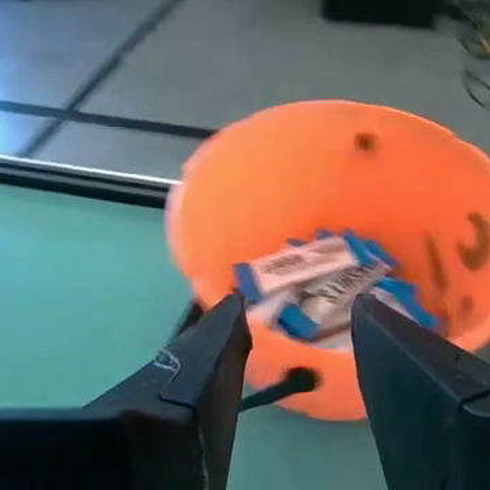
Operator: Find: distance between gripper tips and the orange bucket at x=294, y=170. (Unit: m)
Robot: 0.200m
